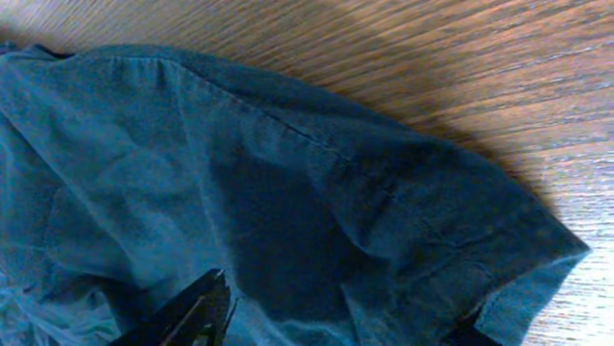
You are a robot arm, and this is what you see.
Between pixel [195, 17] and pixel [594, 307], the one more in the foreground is pixel [594, 307].
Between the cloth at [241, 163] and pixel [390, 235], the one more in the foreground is pixel [390, 235].
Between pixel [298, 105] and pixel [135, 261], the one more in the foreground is pixel [298, 105].
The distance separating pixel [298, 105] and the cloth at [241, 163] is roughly 3.1 cm.
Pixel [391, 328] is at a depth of 8.7 cm.
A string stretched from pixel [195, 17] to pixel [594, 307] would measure 16.9 cm.
